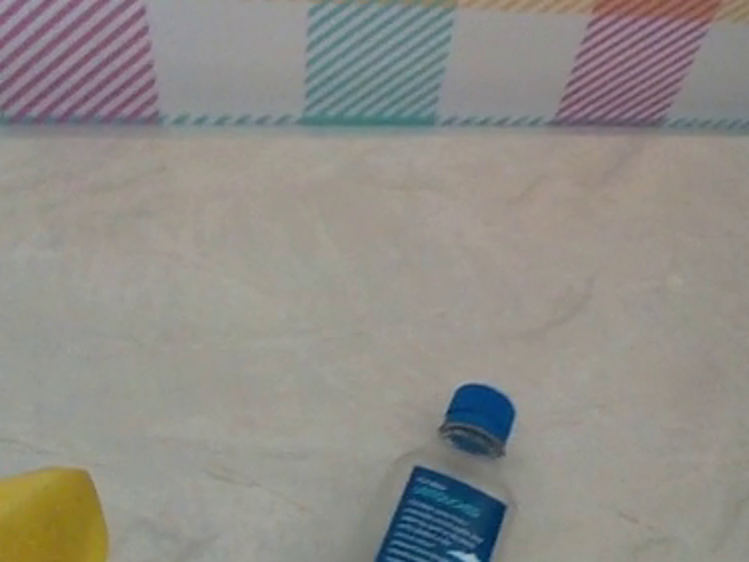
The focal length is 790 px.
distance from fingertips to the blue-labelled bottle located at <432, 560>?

217 millimeters from the fingertips.

